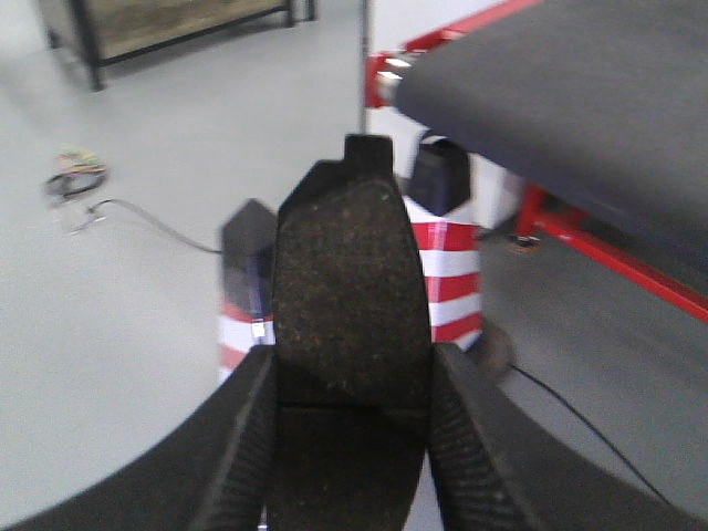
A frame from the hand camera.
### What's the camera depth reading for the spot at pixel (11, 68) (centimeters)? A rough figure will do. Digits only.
281

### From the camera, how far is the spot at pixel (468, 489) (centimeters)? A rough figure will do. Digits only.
9

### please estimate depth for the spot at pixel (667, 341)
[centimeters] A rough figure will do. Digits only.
143

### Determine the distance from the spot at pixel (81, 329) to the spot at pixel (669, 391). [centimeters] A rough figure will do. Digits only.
152

